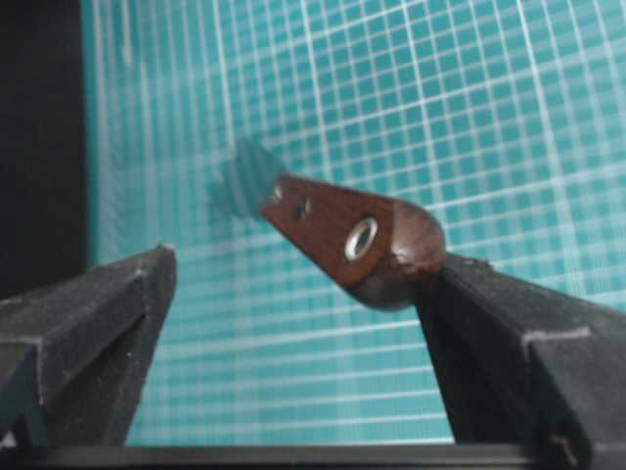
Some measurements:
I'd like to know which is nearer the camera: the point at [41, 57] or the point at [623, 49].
The point at [623, 49].

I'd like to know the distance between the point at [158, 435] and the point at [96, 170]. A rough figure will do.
15 centimetres.

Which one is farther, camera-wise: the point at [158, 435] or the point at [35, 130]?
The point at [35, 130].

